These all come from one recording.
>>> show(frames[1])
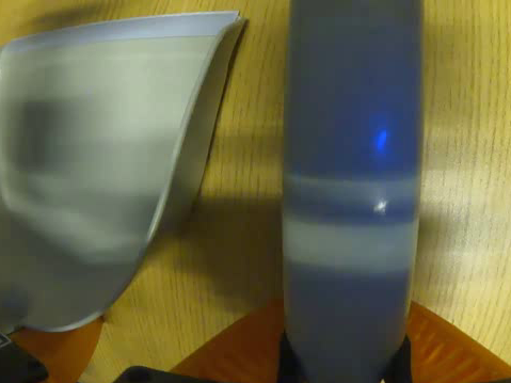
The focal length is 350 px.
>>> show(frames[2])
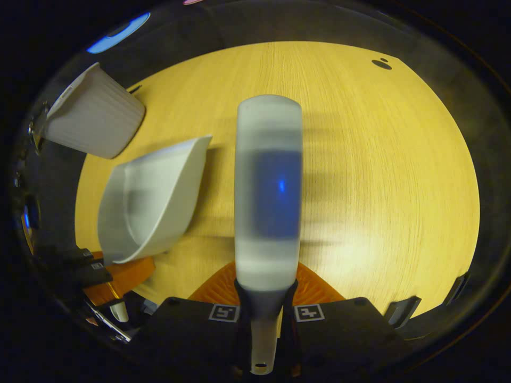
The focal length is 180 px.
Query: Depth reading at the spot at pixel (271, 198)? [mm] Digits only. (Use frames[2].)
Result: 84
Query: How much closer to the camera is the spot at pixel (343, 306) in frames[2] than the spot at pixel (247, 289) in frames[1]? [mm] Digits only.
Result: 87
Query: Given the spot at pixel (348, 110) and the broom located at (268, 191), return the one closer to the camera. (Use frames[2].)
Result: broom located at (268, 191)
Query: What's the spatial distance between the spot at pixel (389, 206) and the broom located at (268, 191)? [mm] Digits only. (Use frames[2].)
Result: 172
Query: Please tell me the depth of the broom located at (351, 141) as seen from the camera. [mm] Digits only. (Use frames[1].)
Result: 73
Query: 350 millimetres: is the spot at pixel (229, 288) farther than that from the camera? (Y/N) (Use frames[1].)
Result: N
